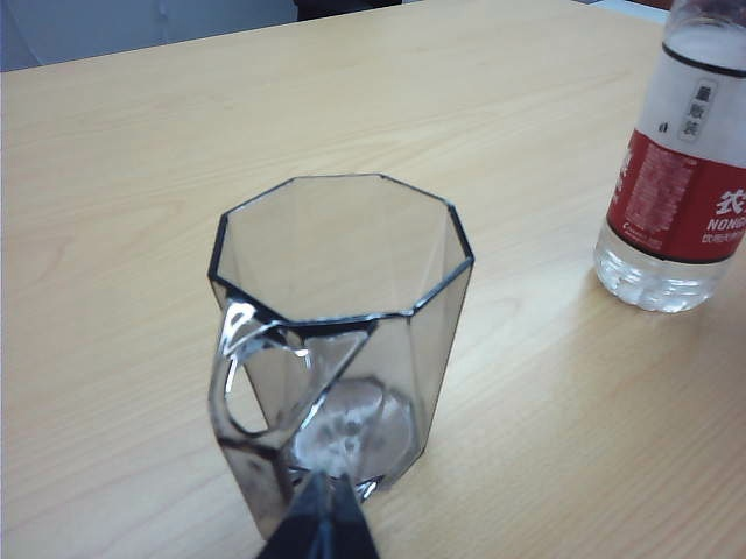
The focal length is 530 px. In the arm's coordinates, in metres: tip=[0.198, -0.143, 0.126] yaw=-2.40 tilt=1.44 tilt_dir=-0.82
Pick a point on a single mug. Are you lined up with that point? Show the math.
Single mug: at (339, 327)
Where the gripper would land, going straight down: below the picture
Offset right in the picture ≈ -0.003 m
Offset up in the picture ≈ 0.047 m
Picture right, in the arm's axes = (cos(yaw), sin(yaw)) = (cos(-2.40), sin(-2.40)) = (-0.737, -0.675)
Picture up, in the arm's axes = (-sin(yaw), cos(yaw)) = (0.675, -0.737)
Move = offset right * picture right + offset up * picture up = -0.003 * (-0.737, -0.675) + 0.047 * (0.675, -0.737) = (0.034, -0.033) m
Target = tip + move = (0.198, -0.143) + (0.034, -0.033) = (0.232, -0.176) m
Length of the move = sqrt(0.034^2 + (-0.033)^2) = 0.047 m
Lined up (within 0.02 m)? 0.047 >= 0.02, so no
